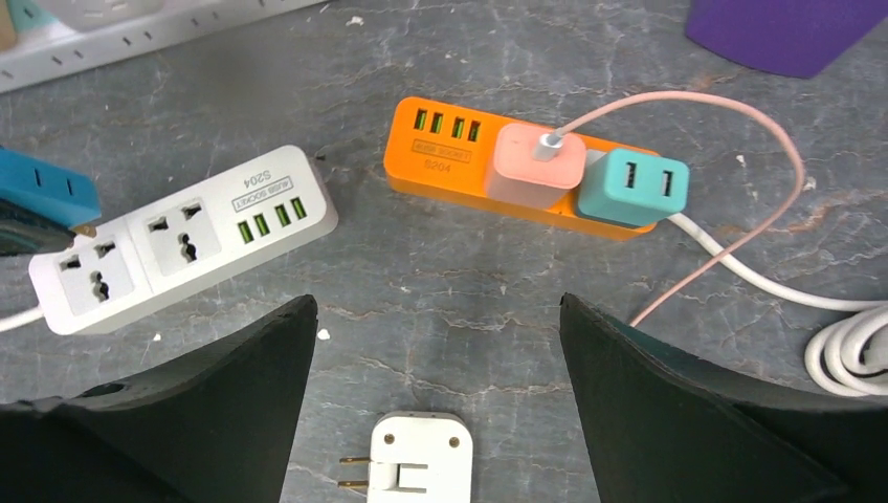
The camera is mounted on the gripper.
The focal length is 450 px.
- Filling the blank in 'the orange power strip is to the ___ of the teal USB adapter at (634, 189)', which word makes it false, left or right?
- right
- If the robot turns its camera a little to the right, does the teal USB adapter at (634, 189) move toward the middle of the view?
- yes
